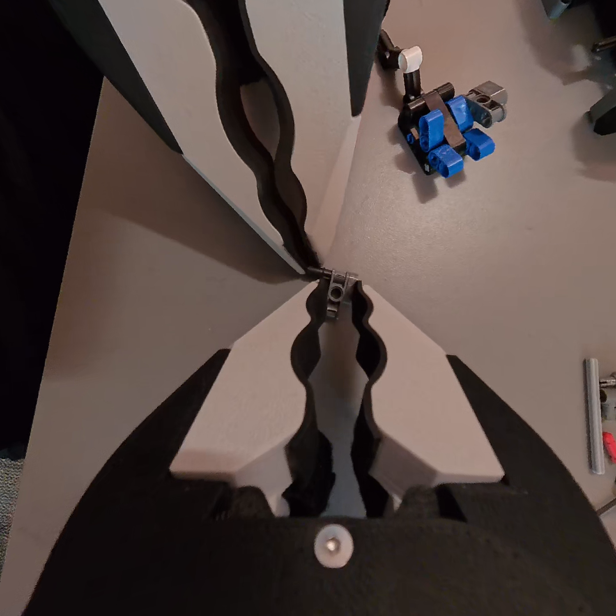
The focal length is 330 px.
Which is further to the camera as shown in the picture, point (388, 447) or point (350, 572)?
point (388, 447)

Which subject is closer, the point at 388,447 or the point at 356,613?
the point at 356,613

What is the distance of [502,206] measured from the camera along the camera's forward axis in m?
0.159

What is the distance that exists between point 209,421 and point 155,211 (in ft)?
0.387

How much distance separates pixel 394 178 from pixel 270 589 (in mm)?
161

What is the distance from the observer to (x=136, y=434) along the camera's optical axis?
0.240 feet

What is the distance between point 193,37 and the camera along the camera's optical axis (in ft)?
0.309

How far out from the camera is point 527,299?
0.156 m

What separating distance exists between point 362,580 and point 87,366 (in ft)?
0.490

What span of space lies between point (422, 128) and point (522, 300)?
0.312 feet

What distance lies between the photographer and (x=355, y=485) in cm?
14.9

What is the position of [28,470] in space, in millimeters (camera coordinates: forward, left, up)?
(149, 116, -69)

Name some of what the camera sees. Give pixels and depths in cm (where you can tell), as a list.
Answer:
- grey axle (594, 414): 14.7 cm
- small dark grey connector (336, 293): 15.4 cm
- pin (318, 272)

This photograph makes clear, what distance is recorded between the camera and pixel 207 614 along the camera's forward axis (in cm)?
4.3

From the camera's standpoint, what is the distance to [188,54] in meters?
0.097

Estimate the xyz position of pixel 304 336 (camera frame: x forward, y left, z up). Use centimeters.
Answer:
(10.1, 0.0, -0.9)

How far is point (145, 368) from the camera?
153 millimetres
